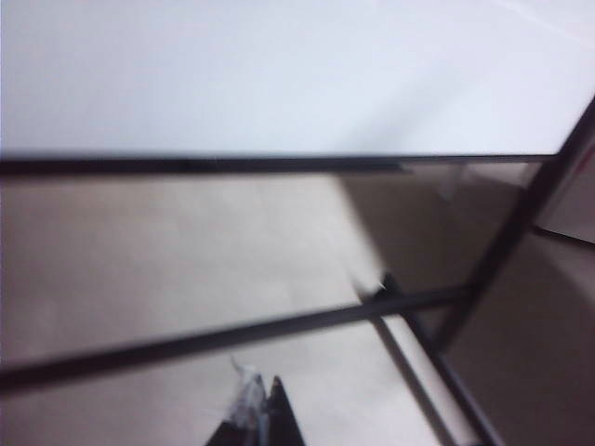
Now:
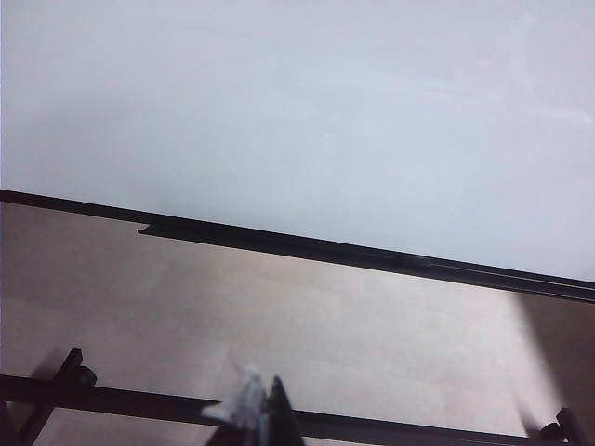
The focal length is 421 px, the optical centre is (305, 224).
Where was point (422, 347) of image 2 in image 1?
[265, 252]
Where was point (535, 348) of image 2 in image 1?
[362, 229]
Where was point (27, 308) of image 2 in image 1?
out of view
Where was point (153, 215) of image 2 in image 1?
out of view
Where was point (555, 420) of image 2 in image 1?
[382, 286]
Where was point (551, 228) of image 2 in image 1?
[326, 110]
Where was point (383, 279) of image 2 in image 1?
[220, 196]
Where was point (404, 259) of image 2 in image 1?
[195, 166]
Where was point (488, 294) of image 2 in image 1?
[319, 190]
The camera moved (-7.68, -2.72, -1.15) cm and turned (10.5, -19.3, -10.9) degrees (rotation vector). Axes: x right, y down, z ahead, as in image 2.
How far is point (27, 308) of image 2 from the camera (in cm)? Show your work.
Same point in image 1: out of view, so can't triangulate
Estimated depth ≈ 108.9 cm
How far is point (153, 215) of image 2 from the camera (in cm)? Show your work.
Same point in image 1: out of view, so can't triangulate
Estimated depth ≈ 53.6 cm
